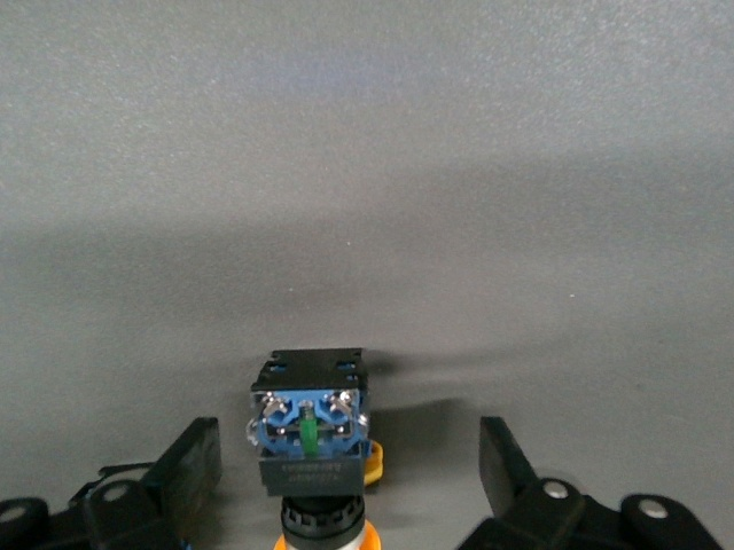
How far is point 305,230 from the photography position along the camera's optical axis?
14.7cm

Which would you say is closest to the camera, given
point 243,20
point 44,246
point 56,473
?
point 243,20

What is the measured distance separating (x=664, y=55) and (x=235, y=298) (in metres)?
0.15

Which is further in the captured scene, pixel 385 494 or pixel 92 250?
pixel 385 494

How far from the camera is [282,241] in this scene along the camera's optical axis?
0.486 ft

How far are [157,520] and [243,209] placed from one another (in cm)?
9.1

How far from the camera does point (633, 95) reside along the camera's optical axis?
0.435ft

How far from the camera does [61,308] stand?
15.7 cm

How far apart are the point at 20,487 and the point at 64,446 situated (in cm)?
2.9

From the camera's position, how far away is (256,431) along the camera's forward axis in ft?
0.47

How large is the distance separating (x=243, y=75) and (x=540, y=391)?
14.7 cm

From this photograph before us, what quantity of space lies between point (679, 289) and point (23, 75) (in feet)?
0.73

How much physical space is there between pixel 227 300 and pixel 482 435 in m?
0.10

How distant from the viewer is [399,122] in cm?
13.6

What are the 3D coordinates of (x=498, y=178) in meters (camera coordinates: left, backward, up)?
(-0.041, -0.141, 0.031)

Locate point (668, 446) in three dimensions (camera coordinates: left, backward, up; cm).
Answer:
(-11.4, -16.8, -6.5)

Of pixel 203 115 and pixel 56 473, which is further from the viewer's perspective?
pixel 56 473

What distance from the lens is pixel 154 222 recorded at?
0.482 feet

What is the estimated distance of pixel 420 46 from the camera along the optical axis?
0.13 metres

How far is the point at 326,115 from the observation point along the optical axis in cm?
13.6

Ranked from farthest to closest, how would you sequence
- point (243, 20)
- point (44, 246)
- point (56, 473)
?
point (56, 473) → point (44, 246) → point (243, 20)

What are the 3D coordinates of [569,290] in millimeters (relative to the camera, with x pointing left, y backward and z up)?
(-68, -151, -5)
